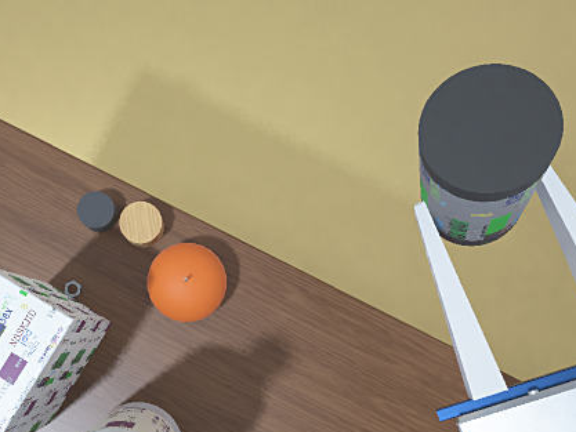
Depth-wise, which is further back, the spot at pixel [170, 158] or the cylinder at [97, 211]? Format: JSON Answer: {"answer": "spot at pixel [170, 158]"}
Looking at this photo, what's the depth of the spot at pixel [145, 142], in millimeters? Format: JSON Answer: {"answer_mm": 1395}
Depth reading at the spot at pixel [463, 101], in millimeters? Format: JSON Answer: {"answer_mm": 305}
What distance is the spot at pixel [477, 220] from the camera at, in millimeters? Format: JSON Answer: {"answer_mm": 344}
Depth check: is the spot at pixel [462, 355] in front of the spot at pixel [7, 238] from the camera's point of view? Format: JSON Answer: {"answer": true}
How far does the camera sit from the spot at pixel [264, 312], in millimeters? Format: JSON Answer: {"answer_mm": 571}
